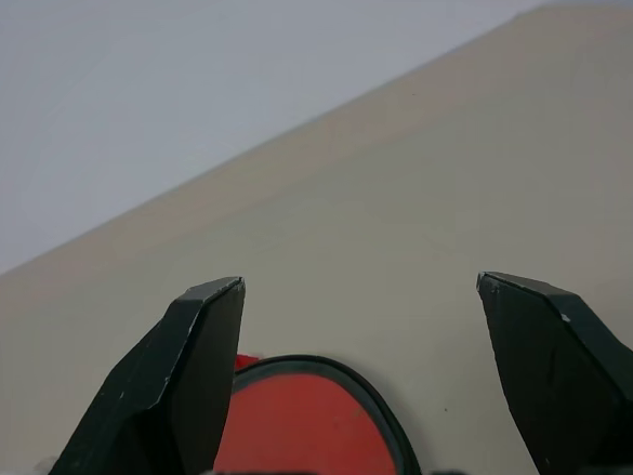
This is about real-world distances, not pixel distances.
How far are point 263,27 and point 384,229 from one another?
0.356 meters

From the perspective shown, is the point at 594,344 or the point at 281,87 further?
the point at 281,87

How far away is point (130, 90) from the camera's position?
565mm

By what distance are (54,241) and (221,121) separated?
0.345 metres

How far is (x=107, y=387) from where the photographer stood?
2.36 inches

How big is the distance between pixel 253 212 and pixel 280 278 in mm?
128

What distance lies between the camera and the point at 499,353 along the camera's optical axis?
0.092m

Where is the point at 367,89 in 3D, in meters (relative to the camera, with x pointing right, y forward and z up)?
(0.071, 0.597, 0.206)

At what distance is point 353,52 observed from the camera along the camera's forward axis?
0.568 m

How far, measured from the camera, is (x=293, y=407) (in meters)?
0.231

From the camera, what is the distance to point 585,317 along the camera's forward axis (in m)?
0.070

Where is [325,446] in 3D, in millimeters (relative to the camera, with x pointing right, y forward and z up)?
(4, 208, -103)

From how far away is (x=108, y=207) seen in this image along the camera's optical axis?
662mm

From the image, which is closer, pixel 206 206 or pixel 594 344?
pixel 594 344

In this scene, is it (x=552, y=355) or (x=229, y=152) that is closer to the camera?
(x=552, y=355)

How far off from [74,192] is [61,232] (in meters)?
0.083

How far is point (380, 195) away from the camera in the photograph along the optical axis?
36.4cm

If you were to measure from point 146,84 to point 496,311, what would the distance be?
582 mm

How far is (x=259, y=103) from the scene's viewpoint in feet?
1.944

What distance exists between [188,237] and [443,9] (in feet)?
1.406

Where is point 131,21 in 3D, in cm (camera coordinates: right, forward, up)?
(-22.7, 51.9, 26.6)
